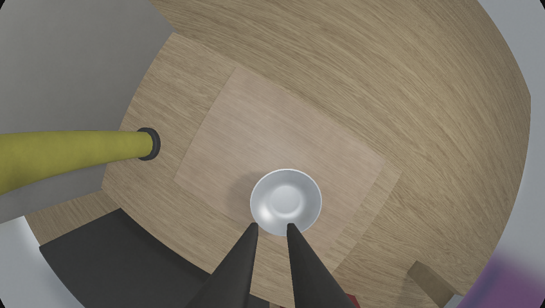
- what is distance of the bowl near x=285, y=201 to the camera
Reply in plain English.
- The bowl near x=285, y=201 has a depth from the camera of 45.2 centimeters.
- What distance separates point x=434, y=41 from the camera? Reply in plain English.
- The depth of point x=434, y=41 is 128.6 centimeters.
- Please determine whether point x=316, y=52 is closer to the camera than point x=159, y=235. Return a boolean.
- False
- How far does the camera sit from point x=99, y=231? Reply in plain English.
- Point x=99, y=231 sits 46.8 centimeters from the camera.
